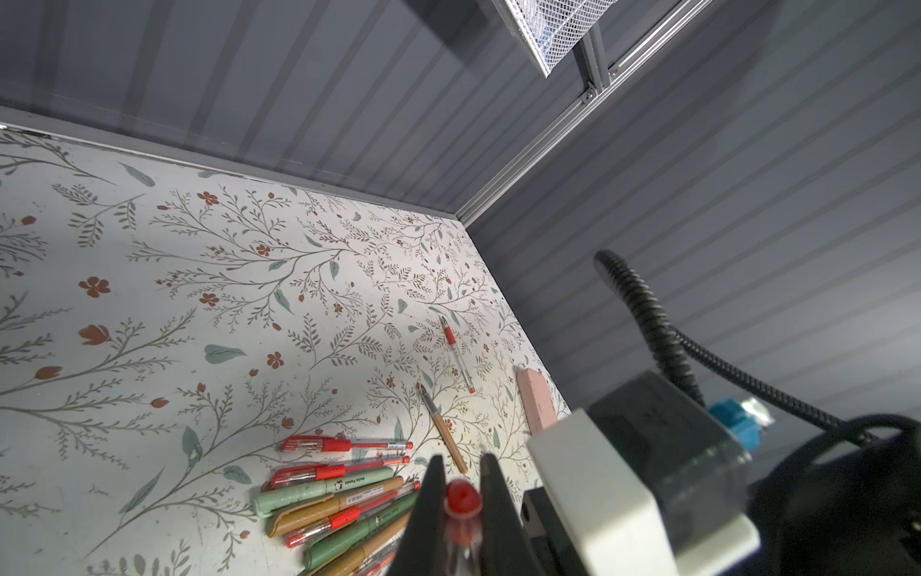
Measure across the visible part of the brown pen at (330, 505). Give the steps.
Real span ≈ 13.1 cm
Edge pixels: (266, 527), (403, 481)
Apparent span = sqrt((403 - 266)^2 + (527 - 481)^2) = 145 px
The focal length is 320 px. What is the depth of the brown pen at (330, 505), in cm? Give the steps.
Depth = focal length * real span / apparent span = 320 * 13.1 / 145 = 28.9 cm
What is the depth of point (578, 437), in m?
0.086
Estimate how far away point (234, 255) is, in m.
0.352
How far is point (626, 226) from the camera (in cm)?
74.9
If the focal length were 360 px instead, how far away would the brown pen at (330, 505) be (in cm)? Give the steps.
Depth = focal length * real span / apparent span = 360 * 13.1 / 145 = 32.5 cm
